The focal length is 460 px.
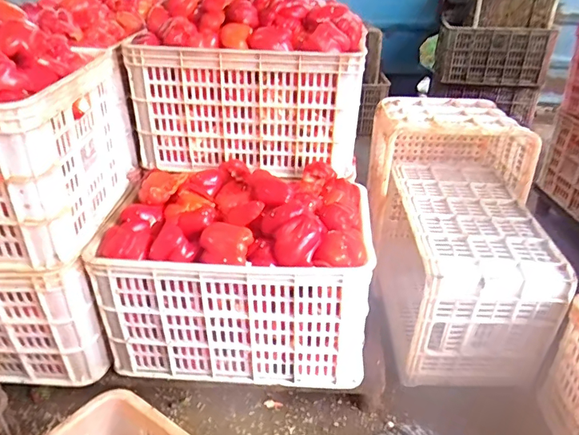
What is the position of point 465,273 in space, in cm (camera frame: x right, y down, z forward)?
(33.6, 10.6, 87.4)

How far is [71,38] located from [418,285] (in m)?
1.069

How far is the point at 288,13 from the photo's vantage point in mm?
974

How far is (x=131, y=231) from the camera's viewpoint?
0.836 metres

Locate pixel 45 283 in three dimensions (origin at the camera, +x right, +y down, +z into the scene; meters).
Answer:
(-0.412, 0.111, 0.772)

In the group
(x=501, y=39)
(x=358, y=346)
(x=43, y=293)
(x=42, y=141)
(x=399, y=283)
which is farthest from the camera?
(x=501, y=39)

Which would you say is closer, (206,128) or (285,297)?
(285,297)

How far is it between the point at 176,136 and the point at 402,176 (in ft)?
1.900

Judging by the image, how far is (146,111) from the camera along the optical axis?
3.287ft

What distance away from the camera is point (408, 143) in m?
1.352

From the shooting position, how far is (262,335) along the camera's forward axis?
845 millimetres

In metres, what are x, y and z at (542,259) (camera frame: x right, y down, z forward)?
(0.512, 0.085, 0.925)

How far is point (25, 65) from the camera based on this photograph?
27.80 inches

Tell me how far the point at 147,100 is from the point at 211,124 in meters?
0.144

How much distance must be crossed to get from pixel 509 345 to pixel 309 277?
1.608ft

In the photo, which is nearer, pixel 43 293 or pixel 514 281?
pixel 43 293

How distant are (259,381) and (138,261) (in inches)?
13.53

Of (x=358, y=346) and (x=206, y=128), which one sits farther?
(x=206, y=128)

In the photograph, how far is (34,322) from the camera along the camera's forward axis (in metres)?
0.821

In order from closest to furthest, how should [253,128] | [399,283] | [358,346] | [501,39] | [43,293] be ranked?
[43,293] < [358,346] < [253,128] < [399,283] < [501,39]

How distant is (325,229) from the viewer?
0.846m

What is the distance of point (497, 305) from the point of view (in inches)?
35.68

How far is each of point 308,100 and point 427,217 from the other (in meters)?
0.372
